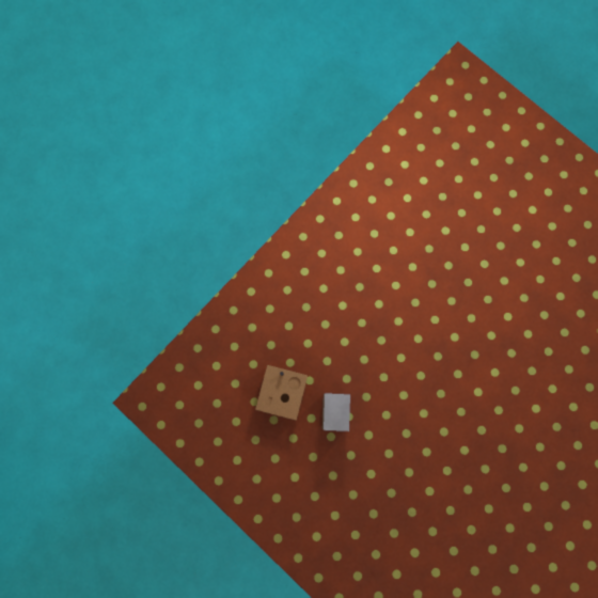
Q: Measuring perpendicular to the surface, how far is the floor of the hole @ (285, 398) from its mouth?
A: 1.9 centimeters.
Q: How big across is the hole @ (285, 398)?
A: 1.7 centimeters.
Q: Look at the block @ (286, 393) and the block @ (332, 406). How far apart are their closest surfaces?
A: 3.9 centimeters.
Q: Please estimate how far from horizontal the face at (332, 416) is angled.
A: 0 degrees.
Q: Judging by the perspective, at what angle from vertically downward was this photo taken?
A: 10 degrees.
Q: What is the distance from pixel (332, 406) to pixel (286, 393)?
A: 9.3 centimeters.
